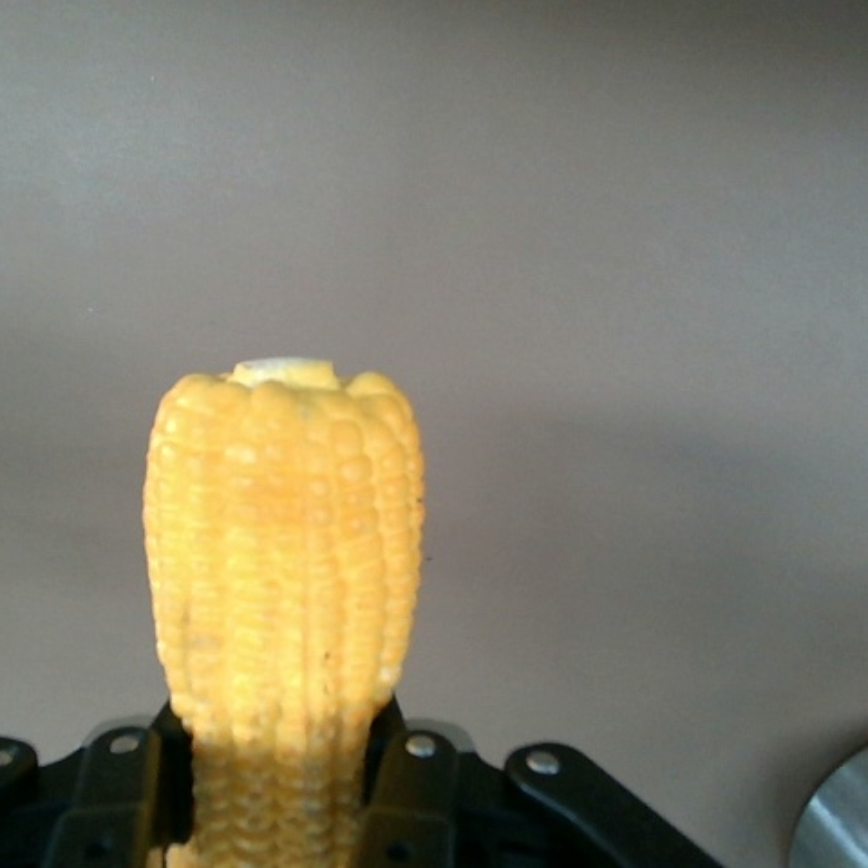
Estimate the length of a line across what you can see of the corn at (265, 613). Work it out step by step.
Physical size ≈ 4.6 cm
Edges: (154, 613), (413, 613)
Size in pixels = 413 − 154 = 259 px
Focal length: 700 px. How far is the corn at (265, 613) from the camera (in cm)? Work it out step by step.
Distance from the camera = focal length × physical size ÷ size in pixels = 700 × 4.6 ÷ 259 = 12.4 cm
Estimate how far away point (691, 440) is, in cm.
43.5
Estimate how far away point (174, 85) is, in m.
0.416
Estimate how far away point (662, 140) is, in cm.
39.6
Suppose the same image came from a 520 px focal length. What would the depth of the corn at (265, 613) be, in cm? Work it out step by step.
Distance from the camera = focal length × physical size ÷ size in pixels = 520 × 4.6 ÷ 259 = 9.2 cm
